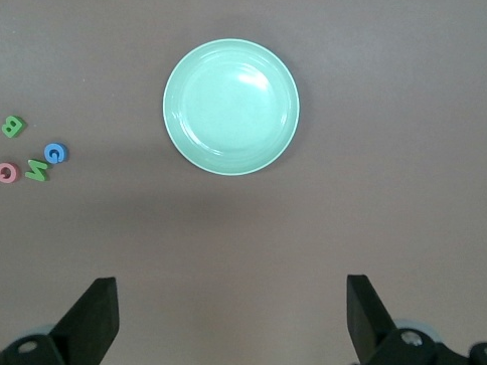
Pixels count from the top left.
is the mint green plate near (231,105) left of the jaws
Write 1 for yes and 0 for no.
1

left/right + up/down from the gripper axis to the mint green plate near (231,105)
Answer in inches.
You'd move 0.9 in to the left and 2.5 in up.

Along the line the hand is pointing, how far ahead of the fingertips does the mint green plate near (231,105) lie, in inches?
Looks like 17.1 in.

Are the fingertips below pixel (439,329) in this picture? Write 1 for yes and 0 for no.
0.

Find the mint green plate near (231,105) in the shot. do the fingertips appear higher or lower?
In the shot, the fingertips appear lower than the mint green plate near (231,105).

